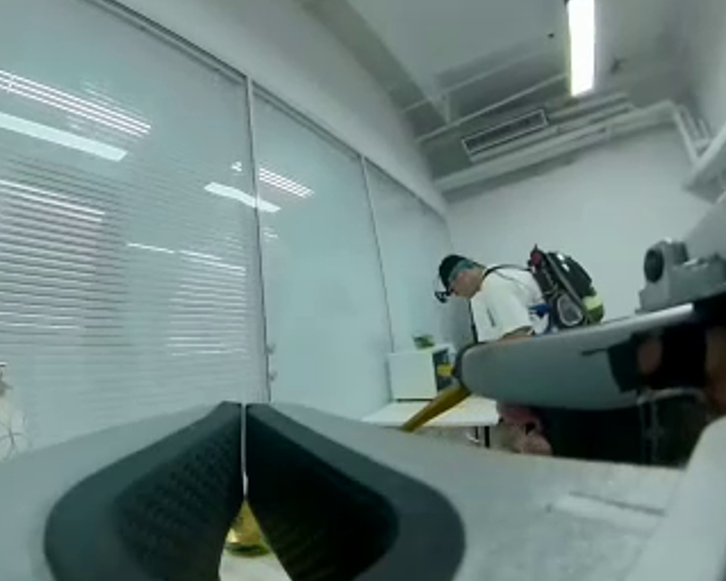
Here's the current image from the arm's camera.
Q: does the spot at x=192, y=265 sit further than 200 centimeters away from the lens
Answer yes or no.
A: No
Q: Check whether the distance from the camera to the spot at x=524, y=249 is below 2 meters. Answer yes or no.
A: No
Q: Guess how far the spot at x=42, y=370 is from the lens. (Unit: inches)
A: 20.6 inches
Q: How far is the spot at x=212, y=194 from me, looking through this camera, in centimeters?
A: 102.4 centimeters
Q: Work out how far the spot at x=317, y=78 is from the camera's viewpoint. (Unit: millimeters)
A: 1824 millimeters
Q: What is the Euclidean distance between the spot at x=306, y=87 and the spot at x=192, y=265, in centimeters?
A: 131.0 centimeters
